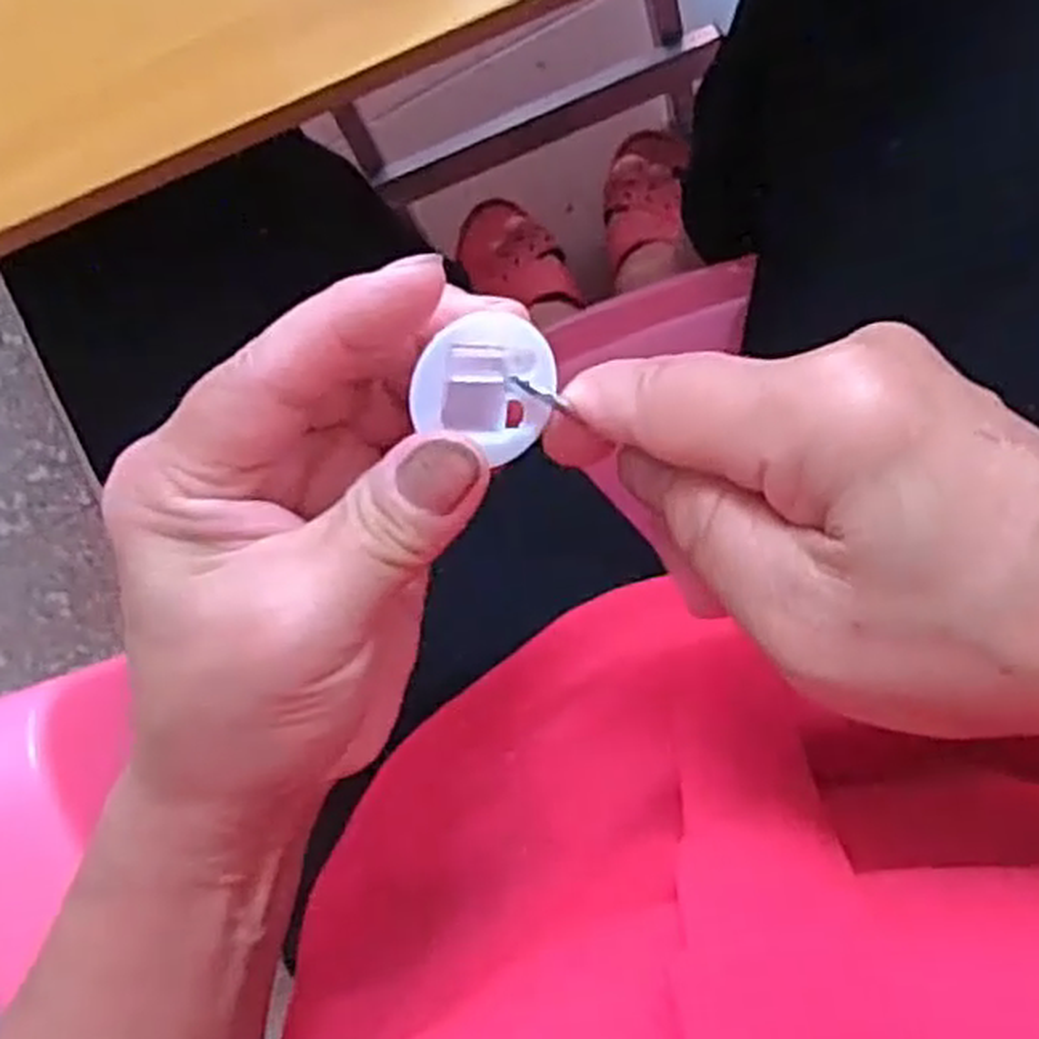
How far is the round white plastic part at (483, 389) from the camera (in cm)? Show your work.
Edges: (492, 311), (493, 469)
Actual size ≈ 3.3 cm
Size in pixels = √((493 - 492)² + (469 - 311)²) = 158 px
Focal length ≈ 1010 px
Distance = focal length × actual size / size in pixels = 1010 × 3.3 / 158 = 21.1 cm
